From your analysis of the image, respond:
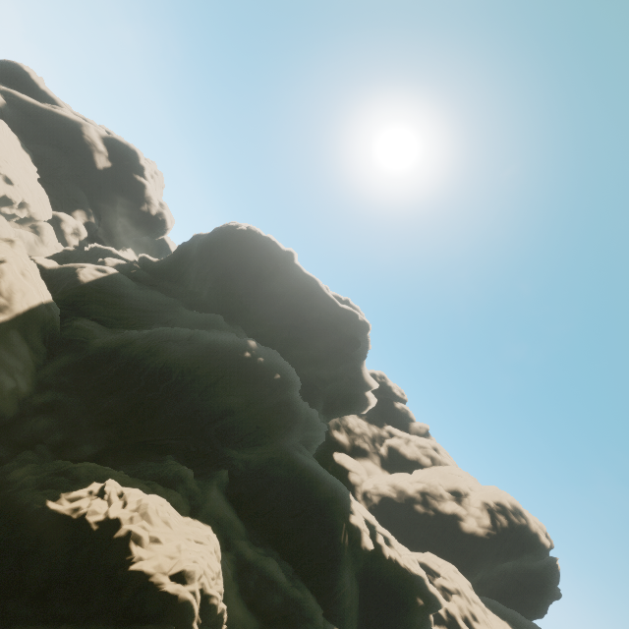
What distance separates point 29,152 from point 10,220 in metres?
26.6

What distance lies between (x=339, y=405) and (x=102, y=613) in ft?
183

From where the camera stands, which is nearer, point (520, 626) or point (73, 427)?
point (73, 427)

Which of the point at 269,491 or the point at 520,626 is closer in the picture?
the point at 269,491

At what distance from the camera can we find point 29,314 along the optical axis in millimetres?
31016

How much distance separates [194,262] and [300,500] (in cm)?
4545

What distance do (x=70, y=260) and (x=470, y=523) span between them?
336 feet

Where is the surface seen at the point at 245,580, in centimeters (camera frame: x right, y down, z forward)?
(-530, 2034, 2406)

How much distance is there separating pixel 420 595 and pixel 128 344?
43853 millimetres

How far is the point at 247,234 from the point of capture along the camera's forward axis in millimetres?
57688

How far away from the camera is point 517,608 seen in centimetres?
7488

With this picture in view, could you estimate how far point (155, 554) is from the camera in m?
16.5

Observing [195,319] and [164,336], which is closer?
[164,336]

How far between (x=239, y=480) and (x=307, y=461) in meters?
7.81

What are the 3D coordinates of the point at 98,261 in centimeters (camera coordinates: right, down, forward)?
(-3747, -913, 5462)

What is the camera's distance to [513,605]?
74.8 m

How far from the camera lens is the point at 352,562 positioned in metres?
33.6

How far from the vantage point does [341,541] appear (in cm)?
3275

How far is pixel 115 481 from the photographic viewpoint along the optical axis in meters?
20.4

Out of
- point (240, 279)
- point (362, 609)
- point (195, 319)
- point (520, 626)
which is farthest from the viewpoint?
point (520, 626)

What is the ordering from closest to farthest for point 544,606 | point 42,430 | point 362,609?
point 42,430, point 362,609, point 544,606

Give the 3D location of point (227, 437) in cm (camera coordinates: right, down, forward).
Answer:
(-911, 1292, 3294)

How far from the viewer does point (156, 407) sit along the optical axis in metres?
30.1
